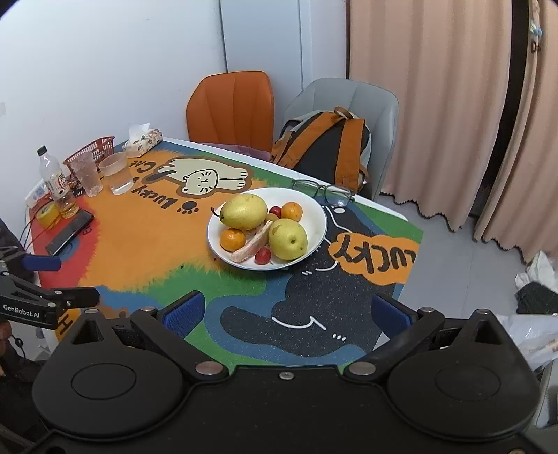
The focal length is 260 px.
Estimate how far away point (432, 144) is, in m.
1.321
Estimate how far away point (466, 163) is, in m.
1.213
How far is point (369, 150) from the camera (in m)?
0.761
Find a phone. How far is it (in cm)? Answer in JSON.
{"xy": [70, 232], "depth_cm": 49.4}
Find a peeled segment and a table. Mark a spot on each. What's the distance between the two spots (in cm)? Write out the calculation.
Peeled segment: pixel (253, 246), depth: about 40.4 cm
Table: pixel (146, 251), depth: about 45.5 cm
Gap across the image: about 22.1 cm
Depth gap = 45.5 - 40.4 = 5.1 cm
Total distance = sqrt(gap across the image^2 + depth gap^2) = sqrt(22.1^2 + 5.1^2) = 22.7 cm
